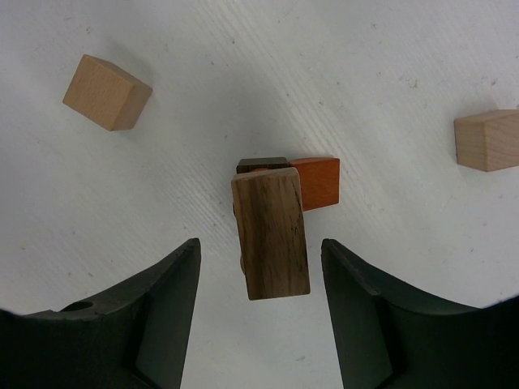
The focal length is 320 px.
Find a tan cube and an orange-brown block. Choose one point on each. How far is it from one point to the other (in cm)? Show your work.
Tan cube: pixel (105, 93), depth ≈ 17.0 cm
Orange-brown block: pixel (319, 173), depth ≈ 19.2 cm
Gap across the image ≈ 12.5 cm
Depth gap = 19.2 - 17.0 = 2.2 cm
Straight-line distance = √(gap across the image² + depth gap²) = √(12.5² + 2.2²) = 12.7 cm
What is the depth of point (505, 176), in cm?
20.6
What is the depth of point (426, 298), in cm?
7.5
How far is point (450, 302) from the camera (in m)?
0.073
